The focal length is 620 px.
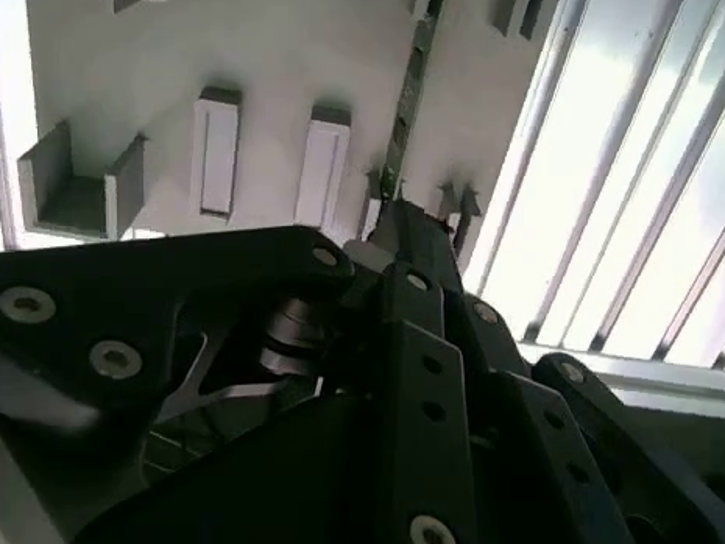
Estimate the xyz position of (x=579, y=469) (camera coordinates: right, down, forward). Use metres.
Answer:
(0.031, 0.028, 0.086)

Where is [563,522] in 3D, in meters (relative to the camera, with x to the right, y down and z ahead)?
(0.025, 0.031, 0.075)

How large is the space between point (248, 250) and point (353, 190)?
186 millimetres

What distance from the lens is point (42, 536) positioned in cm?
6.7

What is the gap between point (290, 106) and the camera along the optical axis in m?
0.27

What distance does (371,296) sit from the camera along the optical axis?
4.86 inches

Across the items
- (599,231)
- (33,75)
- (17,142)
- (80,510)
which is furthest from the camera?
(599,231)

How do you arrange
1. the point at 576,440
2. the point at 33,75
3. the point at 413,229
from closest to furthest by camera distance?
the point at 576,440 < the point at 413,229 < the point at 33,75

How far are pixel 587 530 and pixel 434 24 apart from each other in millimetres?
198

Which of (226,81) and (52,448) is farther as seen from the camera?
(226,81)

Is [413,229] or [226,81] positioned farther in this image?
[226,81]

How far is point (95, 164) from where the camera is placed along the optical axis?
11.08 inches

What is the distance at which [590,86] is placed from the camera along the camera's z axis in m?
0.27

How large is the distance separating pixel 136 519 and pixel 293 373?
0.171ft

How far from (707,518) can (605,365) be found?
0.933 ft

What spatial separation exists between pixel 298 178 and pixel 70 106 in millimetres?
102

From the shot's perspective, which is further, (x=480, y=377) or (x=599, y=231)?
(x=599, y=231)

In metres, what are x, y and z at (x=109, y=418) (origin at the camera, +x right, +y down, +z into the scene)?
(-0.028, 0.016, 0.069)

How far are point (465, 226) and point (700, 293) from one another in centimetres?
15.4

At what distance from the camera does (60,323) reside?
0.07m

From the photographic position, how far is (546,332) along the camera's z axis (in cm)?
34.8

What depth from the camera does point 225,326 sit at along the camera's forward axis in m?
0.10

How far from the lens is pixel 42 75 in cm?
25.9
